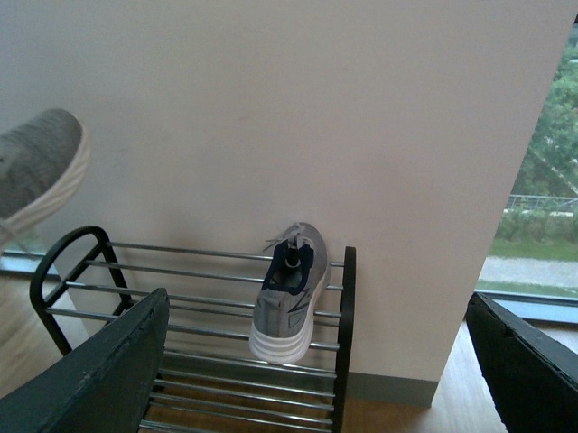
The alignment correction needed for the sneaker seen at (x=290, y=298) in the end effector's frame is 0.3 inches left and 9.1 inches down.
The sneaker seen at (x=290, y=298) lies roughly 13.6 inches from the fingertips.
